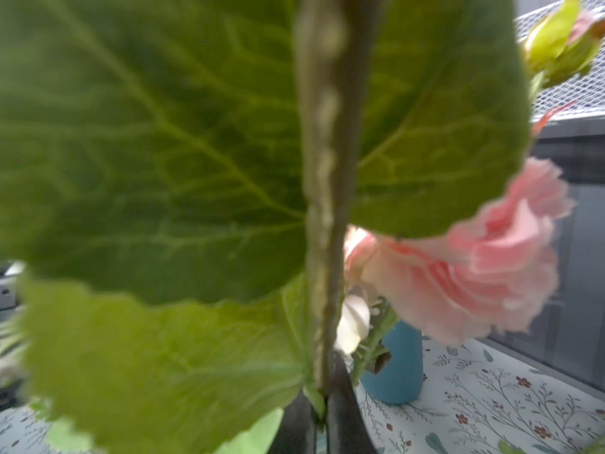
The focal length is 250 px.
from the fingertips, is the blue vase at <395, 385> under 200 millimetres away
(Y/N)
N
